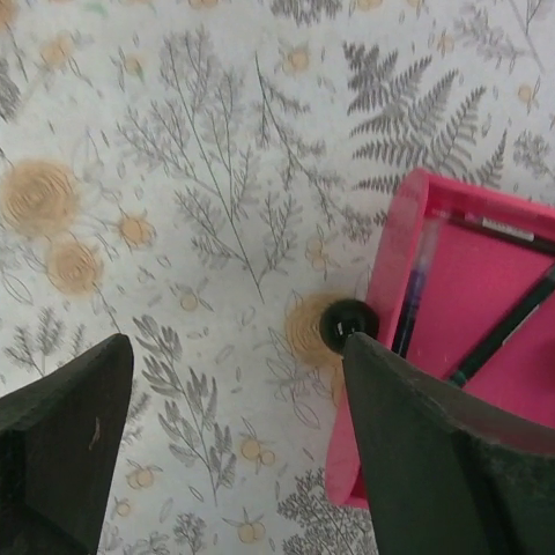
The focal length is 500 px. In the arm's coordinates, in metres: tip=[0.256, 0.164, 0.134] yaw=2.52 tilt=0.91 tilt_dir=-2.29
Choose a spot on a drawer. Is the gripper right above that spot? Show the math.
Drawer: pixel (485, 382)
Spot straight below the gripper: (213, 324)
Gap right in the picture ≈ 0.154 m
Gap up in the picture ≈ -0.035 m
Picture right, in the arm's axes = (cos(yaw), sin(yaw)) = (cos(2.52), sin(2.52)) = (-0.813, 0.582)
Picture up, in the arm's axes = (-sin(yaw), cos(yaw)) = (-0.582, -0.813)
Move = gap right × picture right + gap up × picture up = 0.154 × (-0.813, 0.582) + (-0.035) × (-0.582, -0.813) = (-0.105, 0.118) m
Target = tip + move = (0.256, 0.164) + (-0.105, 0.118) = (0.151, 0.282) m
Distance to move = √((-0.105)² + 0.118²) = 0.158 m
Lined up (within 0.02 m)? 0.158 ≥ 0.02, so no
